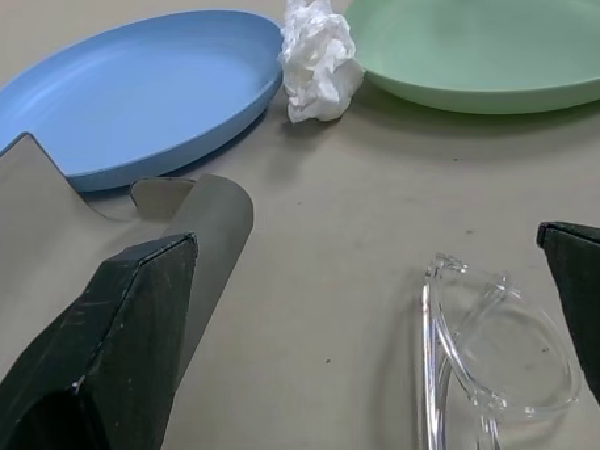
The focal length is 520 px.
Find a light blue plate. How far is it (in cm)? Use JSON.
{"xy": [130, 104], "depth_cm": 33.2}
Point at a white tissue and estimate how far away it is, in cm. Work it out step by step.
Location: (323, 75)
Edges: (280, 56), (353, 45)
Size in the image = sqrt((353 - 280)^2 + (56 - 45)^2) = 74 px
True size: about 4.0 cm
Depth = focal length * true size / size in the image = 520 * 4.0 / 74 = 28.1 cm
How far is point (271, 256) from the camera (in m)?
0.217
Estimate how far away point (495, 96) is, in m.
0.247
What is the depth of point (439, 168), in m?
0.241
